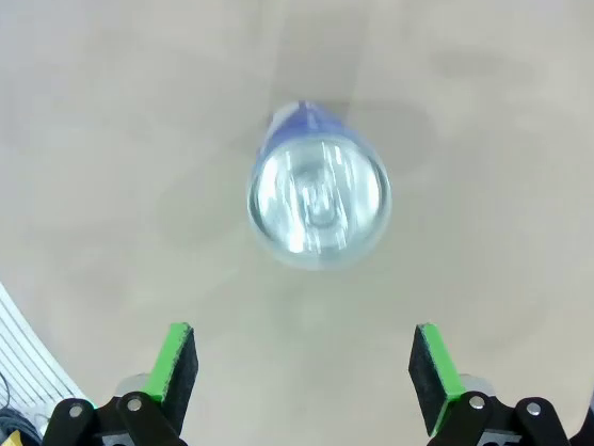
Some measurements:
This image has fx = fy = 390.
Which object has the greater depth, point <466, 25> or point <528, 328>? point <528, 328>
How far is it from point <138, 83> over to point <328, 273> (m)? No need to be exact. 0.20
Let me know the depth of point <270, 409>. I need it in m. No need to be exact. 0.37
